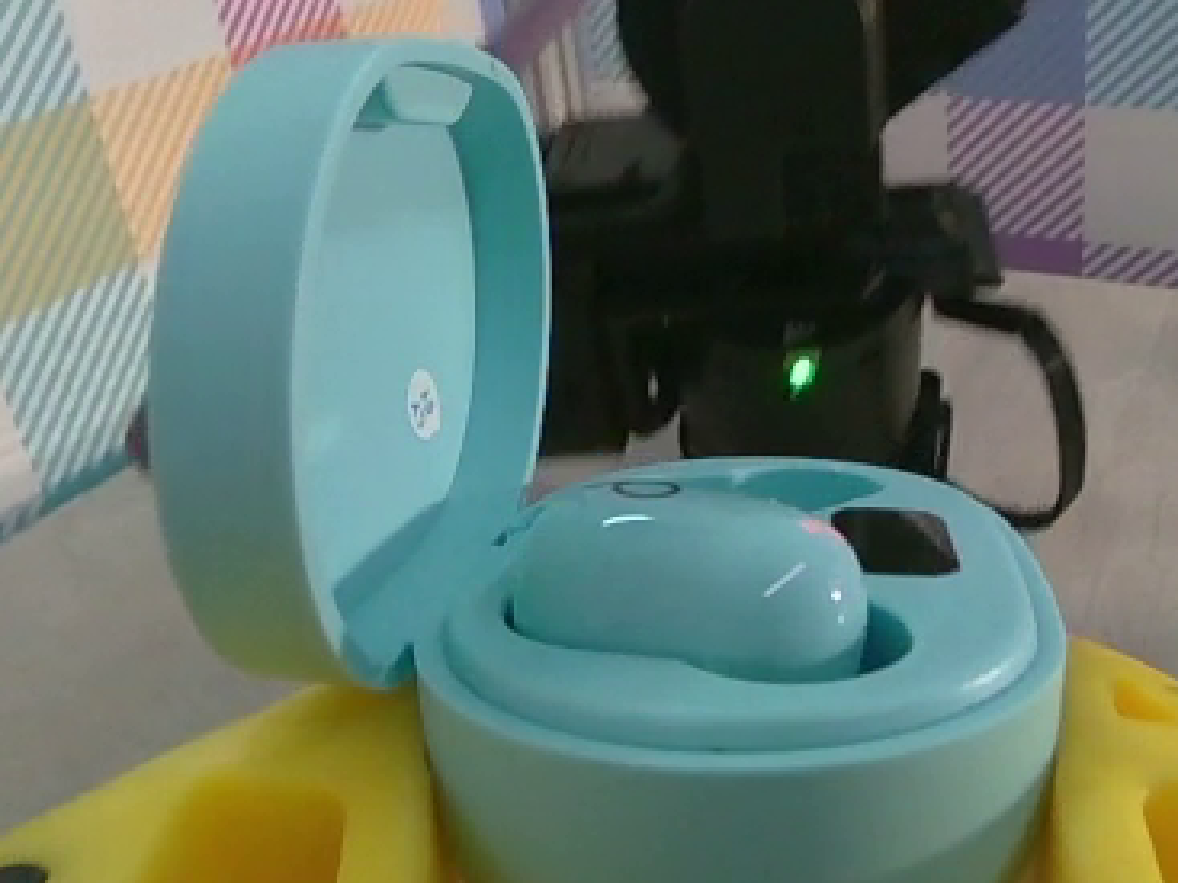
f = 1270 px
Query: Reading the picture as a north-up map, is the light blue earbud at <733, 585> further south than the lid?
1: no
2: yes
Result: 2
Query: To line the light blue earbud at <733, 585> up horizontally with the lid in the image, which way should it slide, right or left?
1: right
2: left
Result: 2
Query: In a coordinate system for this image where y increases upward, would the lid get a higher y value than the light blue earbud at <733, 585>?
1: no
2: yes
Result: 2
Query: Does the lid lie within pixel columns width / 2 to width?
1: yes
2: no
Result: 2
